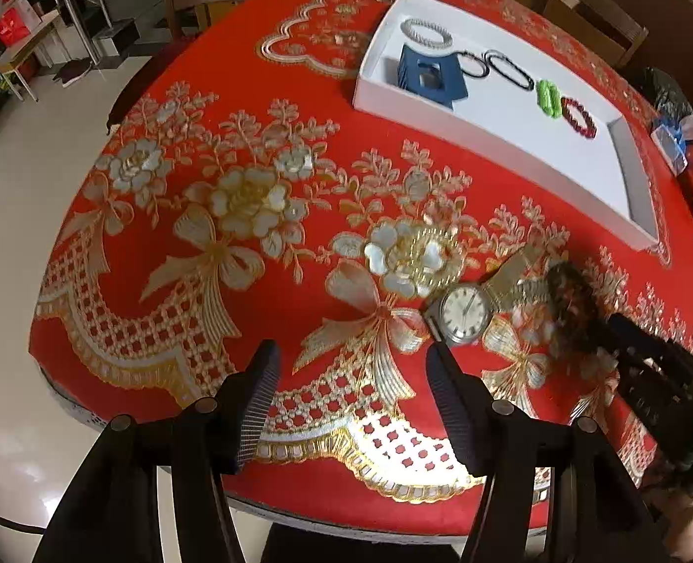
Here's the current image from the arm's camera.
**Question:** What's the depth to pixel (533, 397)? Tell me briefly.
**Answer:** Around 172 millimeters.

**Question:** Work out how far the table @ (167, 228) is from the camera's viewpoint. Tell me briefly. (Use "None" if it's out of view.)
**Answer:** Roughly 168 millimeters from the viewpoint.

**Question:** Locate a wristwatch with one point. (Use "None" if it's out of view.)
**Answer:** (465, 313)

**Question:** which of pixel (272, 291) and pixel (603, 281) does the camera see from farther away
Tell me briefly.
**Answer:** Pixel (603, 281) is the more distant one.

